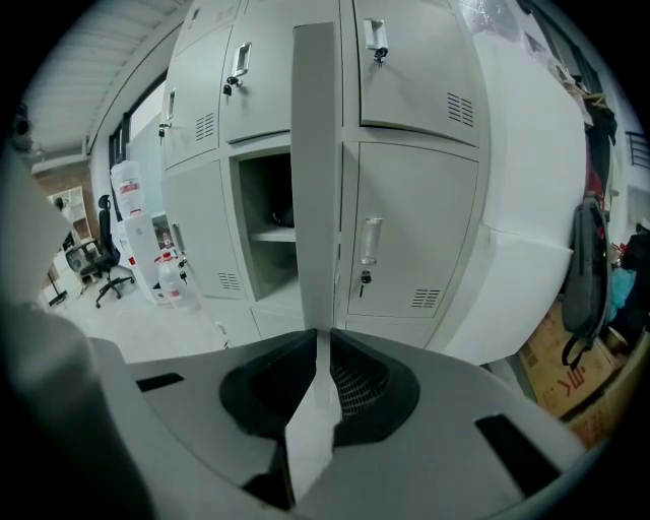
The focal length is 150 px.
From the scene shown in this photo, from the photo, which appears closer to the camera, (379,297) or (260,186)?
(379,297)

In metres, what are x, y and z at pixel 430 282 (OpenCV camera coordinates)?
(0.267, 0.063, 0.343)

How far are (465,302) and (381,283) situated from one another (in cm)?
24.1

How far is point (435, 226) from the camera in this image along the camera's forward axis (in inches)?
11.30

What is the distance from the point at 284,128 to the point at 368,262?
338 millimetres

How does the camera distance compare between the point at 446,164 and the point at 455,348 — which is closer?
the point at 446,164

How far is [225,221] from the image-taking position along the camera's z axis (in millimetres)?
360

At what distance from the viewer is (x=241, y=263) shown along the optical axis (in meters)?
0.411

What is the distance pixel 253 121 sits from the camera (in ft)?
0.797

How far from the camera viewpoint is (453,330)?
34.3 centimetres

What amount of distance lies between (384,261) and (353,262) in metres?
0.071

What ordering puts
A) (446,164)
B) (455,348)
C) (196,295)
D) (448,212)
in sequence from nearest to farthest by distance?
(446,164) < (448,212) < (455,348) < (196,295)

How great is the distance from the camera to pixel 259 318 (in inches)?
19.78

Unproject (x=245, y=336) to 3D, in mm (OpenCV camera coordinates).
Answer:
(-346, 343, 582)

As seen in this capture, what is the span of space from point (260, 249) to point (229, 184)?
0.743 feet

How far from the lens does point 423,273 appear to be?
336 mm

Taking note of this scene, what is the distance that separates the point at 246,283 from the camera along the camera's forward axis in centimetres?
44.1

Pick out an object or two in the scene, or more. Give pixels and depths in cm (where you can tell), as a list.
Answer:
- open locker door [313, 153]
- closed door [411, 218]: 29.0 cm
- handle [373, 241]: 32.4 cm
